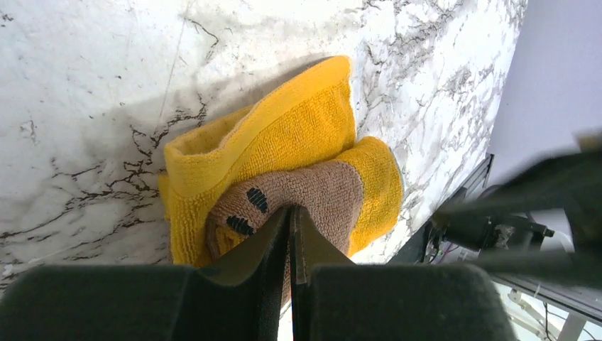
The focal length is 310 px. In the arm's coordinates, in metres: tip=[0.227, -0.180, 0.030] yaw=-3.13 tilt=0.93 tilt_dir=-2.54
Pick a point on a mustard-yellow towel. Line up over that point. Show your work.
Mustard-yellow towel: pixel (289, 133)
Where the gripper would land: (255, 196)
Offset right in the image ≈ 0.015 m
Offset up in the image ≈ 0.033 m
Image right, in the arm's axes = (cos(yaw), sin(yaw)) = (cos(-3.13), sin(-3.13)) = (-1.000, -0.012)
Image up, in the arm's axes = (-sin(yaw), cos(yaw)) = (0.012, -1.000)
Move = offset right * image right + offset up * image up = 0.015 * (-1.000, -0.012) + 0.033 * (0.012, -1.000) = (-0.015, -0.033) m
Goal = tip + move = (0.227, -0.180) + (-0.015, -0.033) = (0.212, -0.213) m
Distance to move = sqrt((-0.015)^2 + (-0.033)^2) = 0.036 m
Lined up before the move (within 0.02 m)? 0.036 >= 0.02, so no
